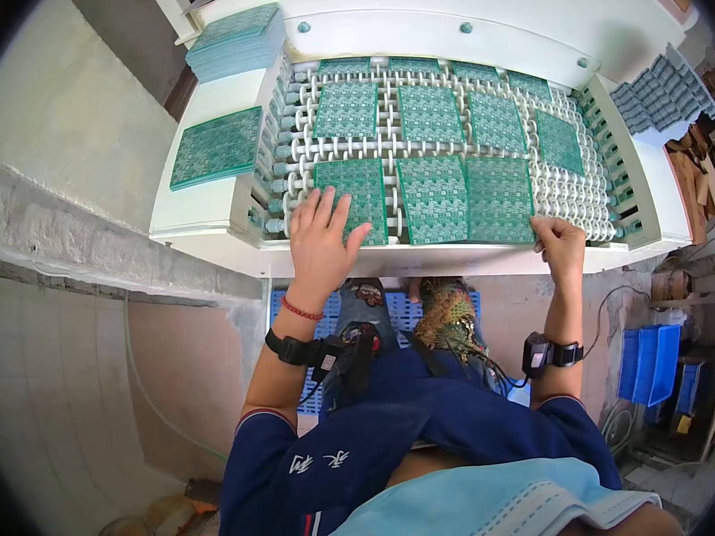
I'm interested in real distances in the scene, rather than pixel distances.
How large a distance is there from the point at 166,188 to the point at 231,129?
126 mm

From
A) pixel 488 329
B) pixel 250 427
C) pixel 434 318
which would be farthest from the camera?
pixel 488 329

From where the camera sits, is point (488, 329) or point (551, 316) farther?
point (488, 329)

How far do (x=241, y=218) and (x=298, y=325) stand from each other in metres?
0.162

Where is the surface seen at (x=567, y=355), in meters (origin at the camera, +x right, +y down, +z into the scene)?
(0.300, 0.126, 0.296)

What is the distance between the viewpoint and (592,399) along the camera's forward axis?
3.596 feet

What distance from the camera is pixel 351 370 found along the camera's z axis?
1.525ft

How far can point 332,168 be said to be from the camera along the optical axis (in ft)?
1.327

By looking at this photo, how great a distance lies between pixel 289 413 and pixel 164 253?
0.576 metres

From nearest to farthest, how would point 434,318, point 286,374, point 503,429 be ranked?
point 503,429 < point 286,374 < point 434,318

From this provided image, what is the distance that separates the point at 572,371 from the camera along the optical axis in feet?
0.979

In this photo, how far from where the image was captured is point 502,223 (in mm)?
358

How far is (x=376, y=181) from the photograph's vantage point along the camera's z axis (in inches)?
15.59

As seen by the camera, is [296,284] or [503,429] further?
[296,284]

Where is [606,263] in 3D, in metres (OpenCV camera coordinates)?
(0.745, -0.017, 0.574)

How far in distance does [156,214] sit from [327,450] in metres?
0.376

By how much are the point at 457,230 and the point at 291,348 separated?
0.940 feet

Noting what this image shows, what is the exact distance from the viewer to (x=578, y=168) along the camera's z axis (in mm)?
383

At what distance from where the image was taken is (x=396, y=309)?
4.189 ft

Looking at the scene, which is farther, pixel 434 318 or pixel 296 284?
pixel 434 318

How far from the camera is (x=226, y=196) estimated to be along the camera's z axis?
30.8 centimetres

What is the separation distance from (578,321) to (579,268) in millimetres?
77

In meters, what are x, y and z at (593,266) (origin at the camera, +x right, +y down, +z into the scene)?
(0.726, -0.007, 0.621)
